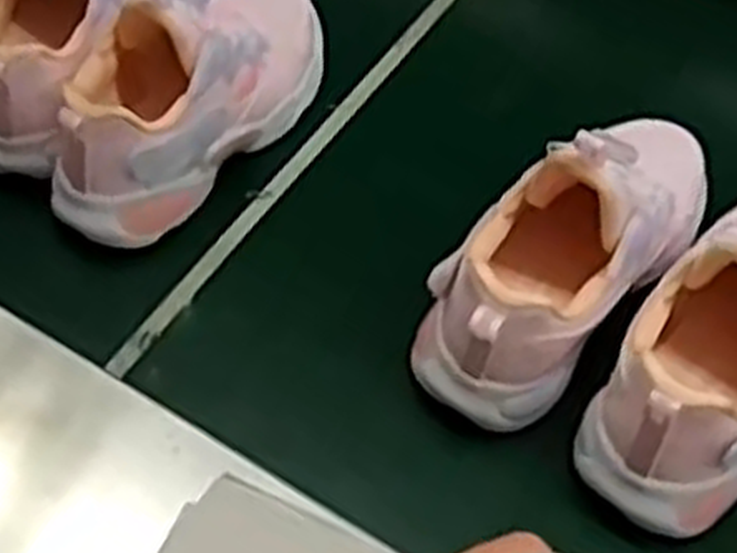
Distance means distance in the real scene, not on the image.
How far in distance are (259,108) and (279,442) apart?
192 millimetres

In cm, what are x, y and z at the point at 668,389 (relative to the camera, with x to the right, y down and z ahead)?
(12.4, 4.6, 50.2)

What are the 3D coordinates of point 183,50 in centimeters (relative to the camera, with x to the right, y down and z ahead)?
(-9.7, -11.8, 59.3)

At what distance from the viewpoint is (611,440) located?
0.537 metres

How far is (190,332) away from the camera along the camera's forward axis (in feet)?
1.990

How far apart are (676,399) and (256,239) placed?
0.249m

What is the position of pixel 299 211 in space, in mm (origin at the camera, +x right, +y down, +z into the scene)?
(-40, -37, 658)

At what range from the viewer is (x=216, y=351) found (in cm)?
60.7

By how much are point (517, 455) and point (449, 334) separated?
7.6 cm

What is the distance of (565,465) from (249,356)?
16.7 centimetres

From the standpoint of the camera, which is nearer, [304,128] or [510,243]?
[510,243]

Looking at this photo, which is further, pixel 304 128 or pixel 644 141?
pixel 304 128

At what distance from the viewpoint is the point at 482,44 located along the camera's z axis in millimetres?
778

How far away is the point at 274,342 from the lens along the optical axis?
617 millimetres

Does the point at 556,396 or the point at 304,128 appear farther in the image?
the point at 304,128

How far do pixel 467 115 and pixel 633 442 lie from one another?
0.279 meters

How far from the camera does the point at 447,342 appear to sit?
0.561 meters

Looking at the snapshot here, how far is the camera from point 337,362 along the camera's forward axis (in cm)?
61.9

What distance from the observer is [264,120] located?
0.663 meters

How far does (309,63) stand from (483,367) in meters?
0.242

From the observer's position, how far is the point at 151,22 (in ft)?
1.948
